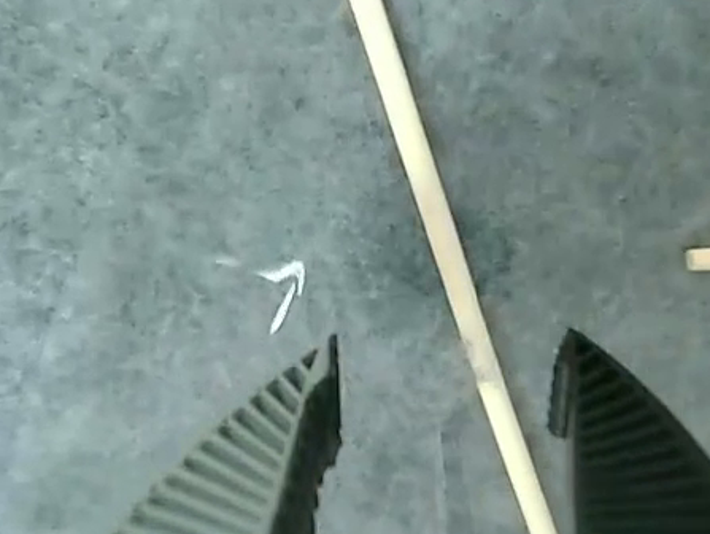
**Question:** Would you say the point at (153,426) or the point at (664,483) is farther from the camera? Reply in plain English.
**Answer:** The farther one is the point at (153,426).

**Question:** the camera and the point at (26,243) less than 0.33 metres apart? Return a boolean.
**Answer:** true

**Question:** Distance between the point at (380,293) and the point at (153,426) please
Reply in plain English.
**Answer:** Around 0.056 metres.

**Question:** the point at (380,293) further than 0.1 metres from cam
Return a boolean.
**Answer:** true

